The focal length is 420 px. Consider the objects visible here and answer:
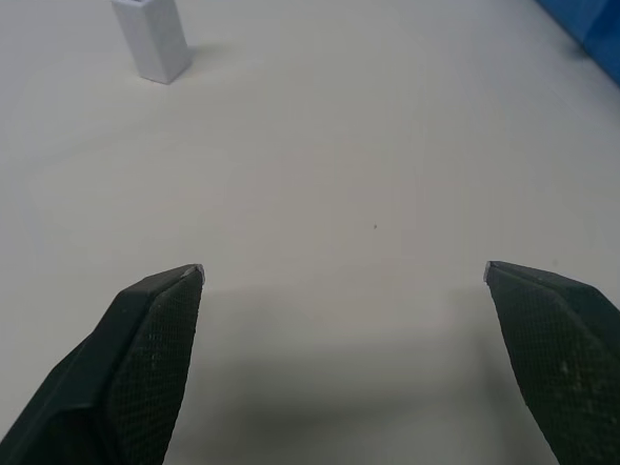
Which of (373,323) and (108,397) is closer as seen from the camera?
(108,397)

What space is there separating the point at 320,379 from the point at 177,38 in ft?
0.56

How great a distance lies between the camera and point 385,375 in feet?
0.35

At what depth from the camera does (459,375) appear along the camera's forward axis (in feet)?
0.34

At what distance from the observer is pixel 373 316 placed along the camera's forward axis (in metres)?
0.12

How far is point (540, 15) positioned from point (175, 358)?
269 mm

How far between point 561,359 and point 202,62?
0.20 metres

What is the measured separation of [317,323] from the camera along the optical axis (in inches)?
4.60

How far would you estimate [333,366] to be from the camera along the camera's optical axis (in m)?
0.11

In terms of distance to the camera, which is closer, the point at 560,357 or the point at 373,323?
the point at 560,357

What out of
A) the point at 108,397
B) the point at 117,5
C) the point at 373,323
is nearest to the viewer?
the point at 108,397

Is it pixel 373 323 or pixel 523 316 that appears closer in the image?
pixel 523 316

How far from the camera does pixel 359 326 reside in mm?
117

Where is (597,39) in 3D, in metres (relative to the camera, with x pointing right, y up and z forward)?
(0.137, 0.092, 0.195)

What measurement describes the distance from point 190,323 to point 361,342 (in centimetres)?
4.8

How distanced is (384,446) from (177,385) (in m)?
0.05

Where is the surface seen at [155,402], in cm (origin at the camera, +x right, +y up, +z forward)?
(-2.7, -2.9, 7.0)

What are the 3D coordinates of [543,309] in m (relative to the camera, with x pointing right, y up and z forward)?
(0.043, -0.014, 0.075)

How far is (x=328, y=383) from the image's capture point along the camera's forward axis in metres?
0.11

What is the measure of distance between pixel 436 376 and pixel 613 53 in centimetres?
18.0

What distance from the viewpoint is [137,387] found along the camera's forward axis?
65 millimetres

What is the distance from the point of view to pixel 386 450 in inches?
3.82

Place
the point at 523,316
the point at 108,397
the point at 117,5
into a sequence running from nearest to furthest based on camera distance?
1. the point at 108,397
2. the point at 523,316
3. the point at 117,5
